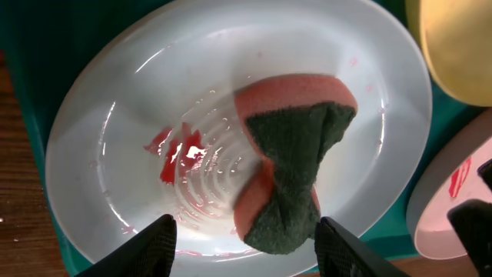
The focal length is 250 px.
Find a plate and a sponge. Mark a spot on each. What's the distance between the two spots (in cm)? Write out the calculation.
Plate: at (205, 46), depth ≈ 10.3 cm
Sponge: at (296, 108), depth ≈ 9.8 cm
Difference across the image ≈ 4.5 cm
Depth difference = 10.3 - 9.8 = 0.5 cm
Straight-line distance = sqrt(difference across the image^2 + depth difference^2) = sqrt(4.5^2 + 0.5^2) = 4.5 cm
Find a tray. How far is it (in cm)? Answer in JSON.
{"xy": [57, 31], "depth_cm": 8.9}
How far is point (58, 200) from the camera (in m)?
0.108
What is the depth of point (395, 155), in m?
0.154
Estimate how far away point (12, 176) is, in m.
0.113
